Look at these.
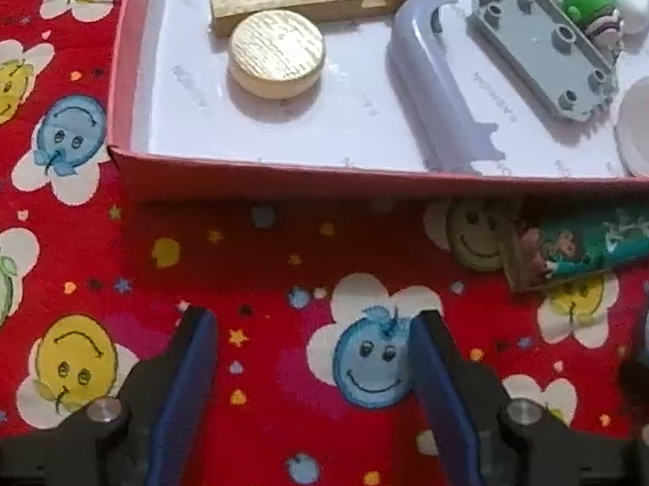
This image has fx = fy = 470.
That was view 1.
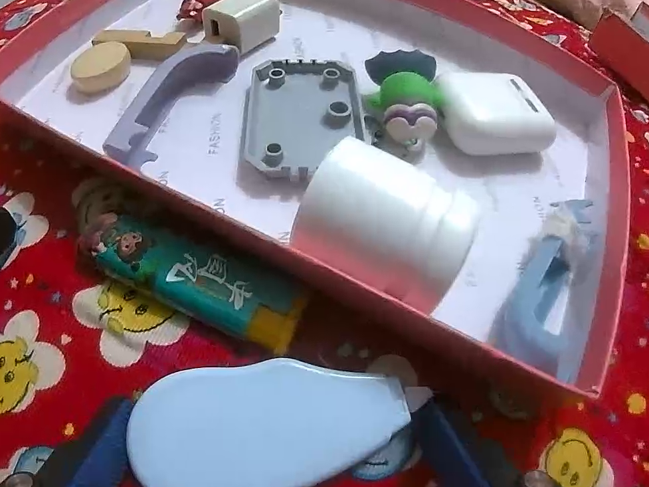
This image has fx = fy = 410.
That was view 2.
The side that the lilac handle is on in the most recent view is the left.
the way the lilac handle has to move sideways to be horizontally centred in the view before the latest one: left.
